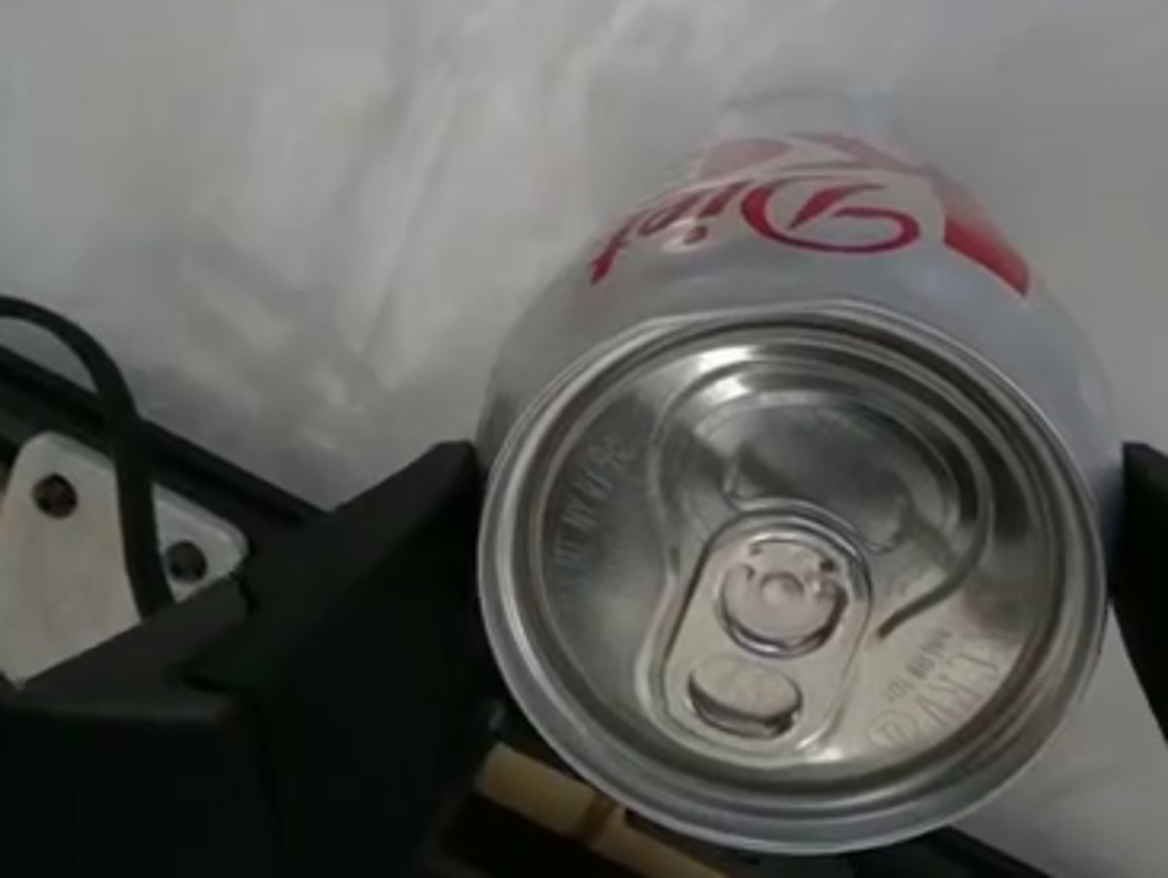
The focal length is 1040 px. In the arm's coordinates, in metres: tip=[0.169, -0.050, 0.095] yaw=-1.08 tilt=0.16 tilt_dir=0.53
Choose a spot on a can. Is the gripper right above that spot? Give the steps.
Can: pixel (799, 442)
Spot straight below the gripper: (794, 493)
Offset right in the image ≈ -0.001 m
Offset up in the image ≈ 0.011 m
Image right, in the arm's axes = (cos(yaw), sin(yaw)) = (cos(-1.08), sin(-1.08)) = (0.471, -0.882)
Image up, in the arm's axes = (-sin(yaw), cos(yaw)) = (0.882, 0.471)
Move = offset right * image right + offset up * image up = -0.001 * (0.471, -0.882) + 0.011 * (0.882, 0.471) = (0.009, 0.006) m
Target = tip + move = (0.169, -0.050) + (0.009, 0.006) = (0.178, -0.044) m
Length of the move = sqrt(0.009^2 + 0.006^2) = 0.011 m
Lined up (within 0.02 m)? 0.011 < 0.02, so yes
